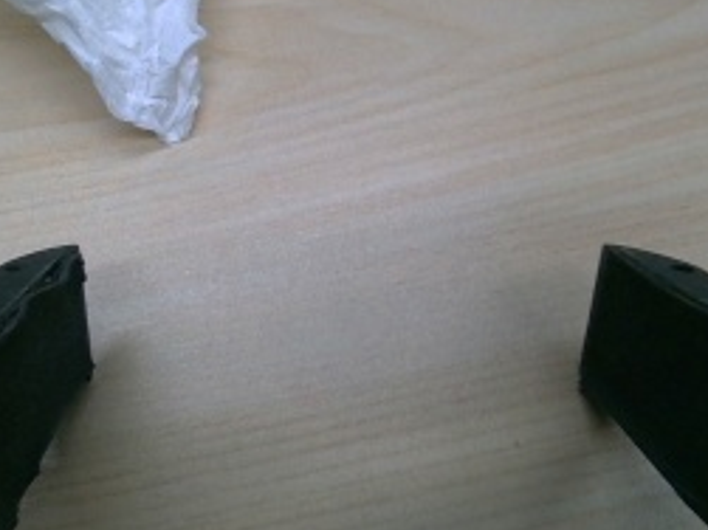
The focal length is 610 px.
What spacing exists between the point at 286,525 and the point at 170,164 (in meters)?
0.07

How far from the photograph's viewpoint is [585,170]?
127 millimetres

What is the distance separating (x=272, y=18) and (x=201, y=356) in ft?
0.27

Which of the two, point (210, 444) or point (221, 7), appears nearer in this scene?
point (210, 444)

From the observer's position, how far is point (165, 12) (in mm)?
120

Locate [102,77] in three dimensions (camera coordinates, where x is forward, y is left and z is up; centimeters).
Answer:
(11.3, 4.9, 3.6)

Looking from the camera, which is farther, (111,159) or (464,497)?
(111,159)

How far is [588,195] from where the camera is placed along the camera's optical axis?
12.5 cm

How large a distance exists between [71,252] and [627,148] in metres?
0.11

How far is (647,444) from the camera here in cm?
8.4

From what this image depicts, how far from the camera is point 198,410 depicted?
3.91 inches

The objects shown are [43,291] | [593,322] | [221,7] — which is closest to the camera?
[43,291]

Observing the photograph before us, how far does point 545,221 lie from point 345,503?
0.06m

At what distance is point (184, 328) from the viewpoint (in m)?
0.10

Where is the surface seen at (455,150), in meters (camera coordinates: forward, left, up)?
(0.127, -0.020, 0.023)

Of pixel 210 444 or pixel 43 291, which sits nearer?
pixel 43 291

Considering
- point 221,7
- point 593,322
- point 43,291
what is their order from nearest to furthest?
point 43,291 → point 593,322 → point 221,7

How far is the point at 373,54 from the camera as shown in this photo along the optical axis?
0.448 ft

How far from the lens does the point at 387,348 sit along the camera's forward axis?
10.7 centimetres

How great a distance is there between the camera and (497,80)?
0.446ft

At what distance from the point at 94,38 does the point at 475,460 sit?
0.10 m

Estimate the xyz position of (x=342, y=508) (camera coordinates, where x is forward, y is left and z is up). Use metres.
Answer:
(0.095, 0.002, -0.037)

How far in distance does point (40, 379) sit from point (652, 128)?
12.5 centimetres
